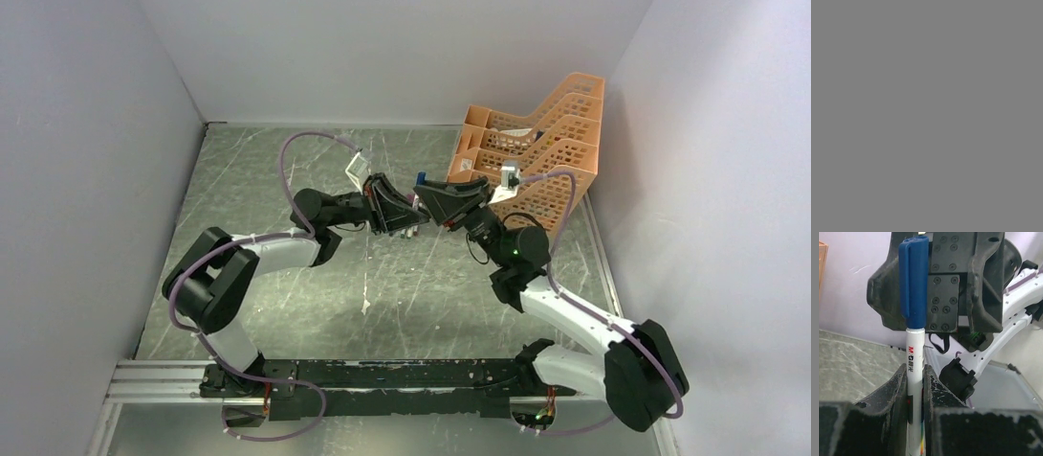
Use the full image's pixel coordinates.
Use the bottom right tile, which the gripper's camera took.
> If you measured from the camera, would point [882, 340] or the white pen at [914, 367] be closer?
the white pen at [914, 367]
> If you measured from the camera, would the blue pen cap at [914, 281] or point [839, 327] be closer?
the blue pen cap at [914, 281]
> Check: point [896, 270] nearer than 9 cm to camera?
no
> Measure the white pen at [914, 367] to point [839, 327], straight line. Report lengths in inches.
25.4 in
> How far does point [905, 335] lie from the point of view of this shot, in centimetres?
74.7 cm
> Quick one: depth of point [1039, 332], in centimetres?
113.8 cm
